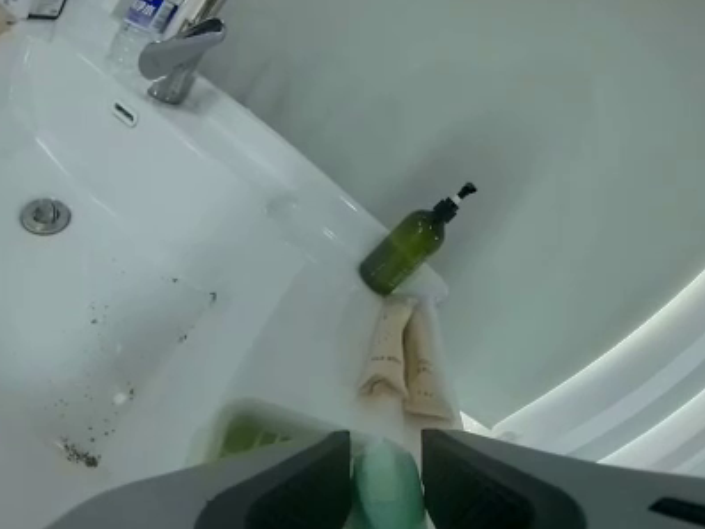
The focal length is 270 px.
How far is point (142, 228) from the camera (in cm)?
24.3
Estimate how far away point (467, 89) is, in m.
0.444
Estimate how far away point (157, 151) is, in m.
0.226
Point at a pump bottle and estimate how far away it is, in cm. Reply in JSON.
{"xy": [403, 251], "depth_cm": 33.2}
